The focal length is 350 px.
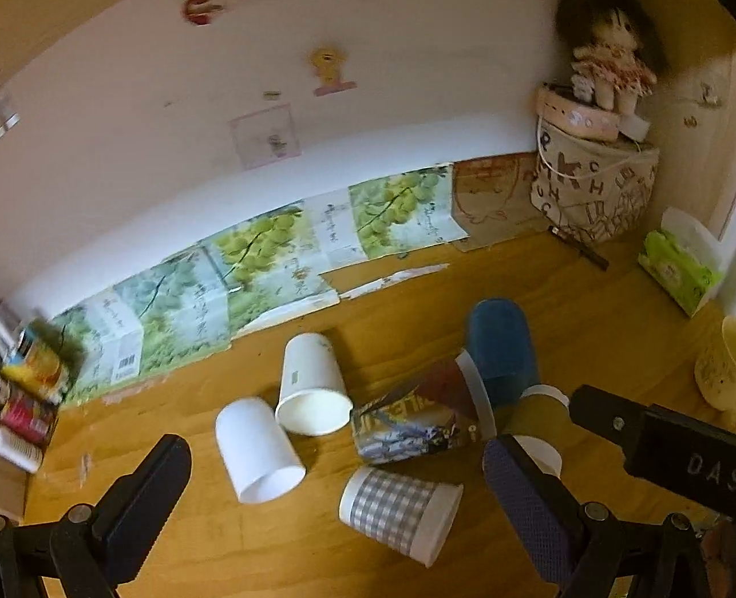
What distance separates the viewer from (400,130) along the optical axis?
0.423 metres

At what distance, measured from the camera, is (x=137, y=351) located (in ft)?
1.468

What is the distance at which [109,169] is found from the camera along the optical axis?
31.6cm

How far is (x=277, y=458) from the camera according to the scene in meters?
0.272

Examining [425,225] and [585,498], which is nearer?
[585,498]

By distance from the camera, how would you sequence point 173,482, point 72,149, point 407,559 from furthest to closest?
1. point 72,149
2. point 407,559
3. point 173,482

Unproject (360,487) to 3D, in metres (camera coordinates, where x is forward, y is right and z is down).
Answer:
(0.245, -0.004, 0.145)

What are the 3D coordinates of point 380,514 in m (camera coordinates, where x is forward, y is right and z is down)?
(0.225, 0.012, 0.158)

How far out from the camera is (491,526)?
25.0 centimetres

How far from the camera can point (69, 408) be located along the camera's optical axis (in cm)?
38.6

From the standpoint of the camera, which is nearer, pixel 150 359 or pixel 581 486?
pixel 581 486

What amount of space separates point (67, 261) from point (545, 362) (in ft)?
2.065

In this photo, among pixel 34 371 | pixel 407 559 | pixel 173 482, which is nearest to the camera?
pixel 173 482

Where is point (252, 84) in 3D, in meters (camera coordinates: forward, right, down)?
(0.326, -0.120, -0.244)

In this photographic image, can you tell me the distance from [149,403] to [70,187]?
30.4cm

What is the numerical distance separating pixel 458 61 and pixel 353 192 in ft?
0.776

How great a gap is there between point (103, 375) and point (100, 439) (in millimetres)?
116

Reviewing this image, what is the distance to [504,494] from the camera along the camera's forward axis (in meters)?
0.089

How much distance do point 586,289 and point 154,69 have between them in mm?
591

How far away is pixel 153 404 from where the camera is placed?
1.240 ft

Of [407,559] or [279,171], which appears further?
[279,171]

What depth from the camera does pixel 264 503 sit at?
0.939ft

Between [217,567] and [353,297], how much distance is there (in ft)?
1.173
